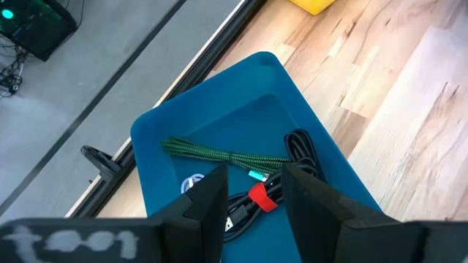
how far in front of the tool tip is the red strap, along the approach
Give it in centimetres. Roughly is fine. Just the number.
=> 10
Left or right of the claw is the red strap?
=> right
From the gripper's perspective, how far above or below its aim is the red strap, in centimetres? Roughly is fine.
=> down 8
